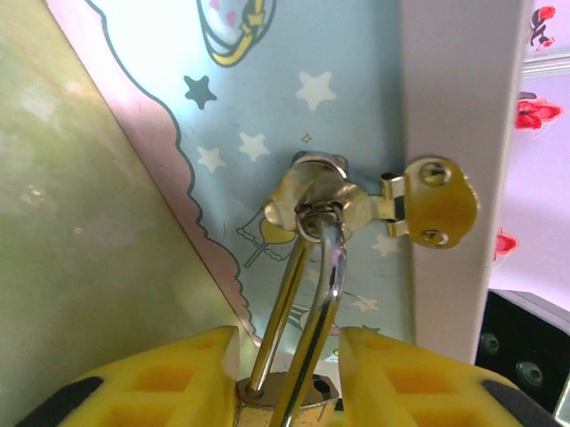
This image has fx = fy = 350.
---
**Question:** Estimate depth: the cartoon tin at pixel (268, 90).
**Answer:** 62 millimeters

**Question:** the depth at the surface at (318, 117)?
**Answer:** 63 millimeters

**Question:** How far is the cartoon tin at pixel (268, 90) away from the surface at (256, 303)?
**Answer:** 73 millimeters

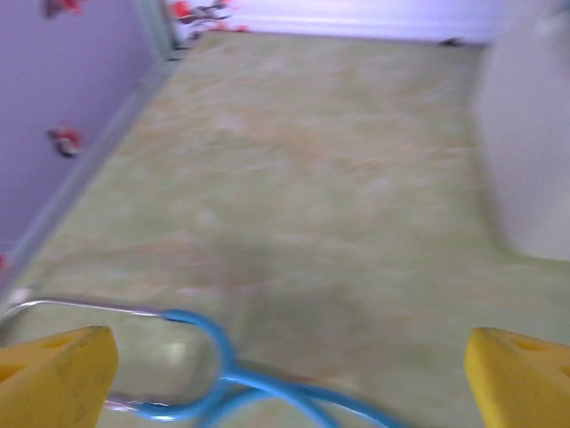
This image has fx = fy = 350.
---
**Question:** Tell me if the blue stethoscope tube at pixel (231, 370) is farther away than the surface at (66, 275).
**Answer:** no

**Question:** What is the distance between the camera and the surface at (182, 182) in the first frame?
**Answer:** 85 millimeters

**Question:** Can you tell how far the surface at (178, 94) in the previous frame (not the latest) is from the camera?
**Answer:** 68 millimeters

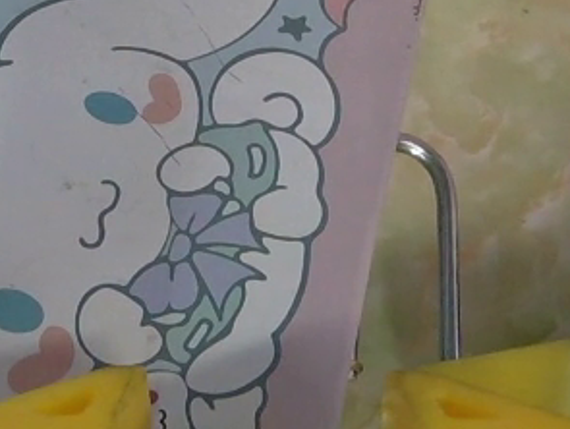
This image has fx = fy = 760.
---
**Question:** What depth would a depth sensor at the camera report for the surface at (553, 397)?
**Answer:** 118 millimeters

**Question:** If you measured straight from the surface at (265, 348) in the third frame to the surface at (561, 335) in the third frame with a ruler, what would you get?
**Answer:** 122 millimeters

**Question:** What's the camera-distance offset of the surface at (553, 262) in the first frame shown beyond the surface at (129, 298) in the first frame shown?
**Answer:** 517 millimeters

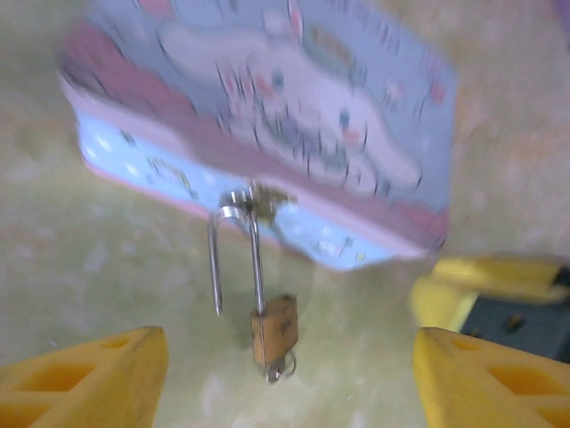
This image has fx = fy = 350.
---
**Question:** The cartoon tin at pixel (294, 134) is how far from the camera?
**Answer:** 146 millimeters

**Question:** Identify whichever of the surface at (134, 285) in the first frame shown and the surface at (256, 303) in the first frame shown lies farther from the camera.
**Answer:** the surface at (256, 303) in the first frame shown

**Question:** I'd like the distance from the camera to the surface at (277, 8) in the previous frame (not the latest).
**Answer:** 131 millimeters

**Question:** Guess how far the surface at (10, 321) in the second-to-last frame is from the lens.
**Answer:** 103 millimeters

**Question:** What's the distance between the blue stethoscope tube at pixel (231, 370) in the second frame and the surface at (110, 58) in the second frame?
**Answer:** 422 millimeters

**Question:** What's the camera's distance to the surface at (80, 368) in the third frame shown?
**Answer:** 102 millimeters

